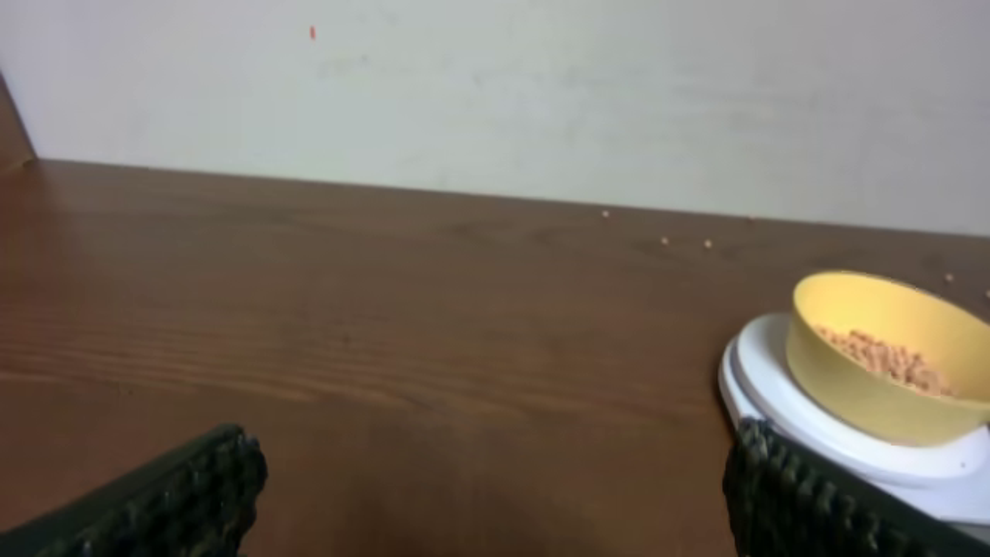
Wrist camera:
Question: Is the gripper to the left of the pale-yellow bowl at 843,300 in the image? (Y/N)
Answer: Y

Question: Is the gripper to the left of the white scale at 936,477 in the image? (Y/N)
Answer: Y

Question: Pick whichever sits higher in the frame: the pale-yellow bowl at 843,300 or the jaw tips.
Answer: the pale-yellow bowl at 843,300

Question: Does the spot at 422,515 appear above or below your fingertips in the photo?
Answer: below

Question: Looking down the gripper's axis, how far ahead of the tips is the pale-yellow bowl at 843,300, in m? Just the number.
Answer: 0.228

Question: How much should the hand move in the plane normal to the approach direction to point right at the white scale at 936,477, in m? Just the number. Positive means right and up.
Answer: (0.231, -0.136)

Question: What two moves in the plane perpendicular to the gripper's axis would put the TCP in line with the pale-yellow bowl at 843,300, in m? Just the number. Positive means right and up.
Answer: (0.235, -0.090)

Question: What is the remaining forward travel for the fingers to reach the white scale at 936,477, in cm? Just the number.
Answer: 11.9

